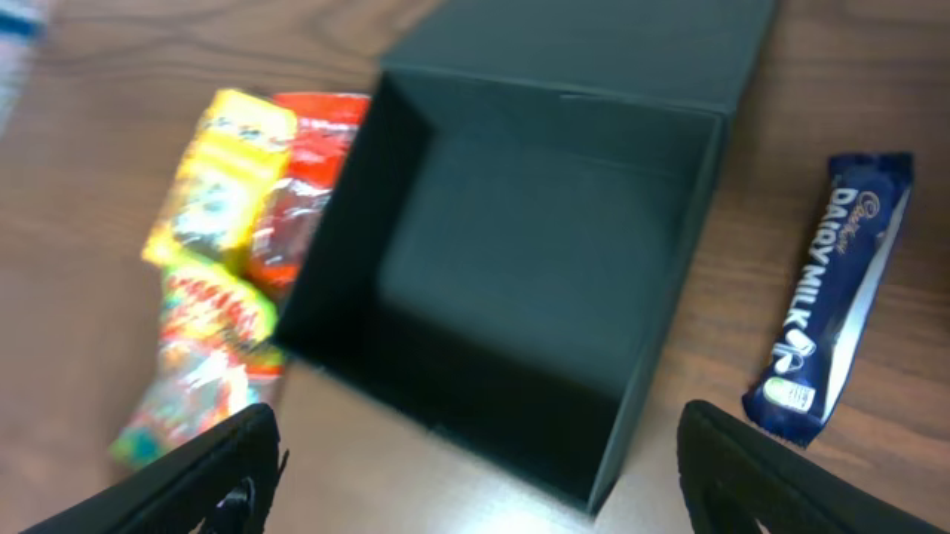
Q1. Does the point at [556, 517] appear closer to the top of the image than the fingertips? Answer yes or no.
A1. No

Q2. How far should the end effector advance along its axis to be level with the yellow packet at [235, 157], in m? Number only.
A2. 0.322

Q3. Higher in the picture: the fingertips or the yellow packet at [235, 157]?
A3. The yellow packet at [235, 157]

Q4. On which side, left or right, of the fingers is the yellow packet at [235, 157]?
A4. left

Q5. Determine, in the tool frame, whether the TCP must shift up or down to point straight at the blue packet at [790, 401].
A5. down

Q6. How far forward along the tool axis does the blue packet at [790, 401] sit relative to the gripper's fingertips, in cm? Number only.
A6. 10.1

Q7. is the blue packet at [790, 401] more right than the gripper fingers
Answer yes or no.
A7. Yes

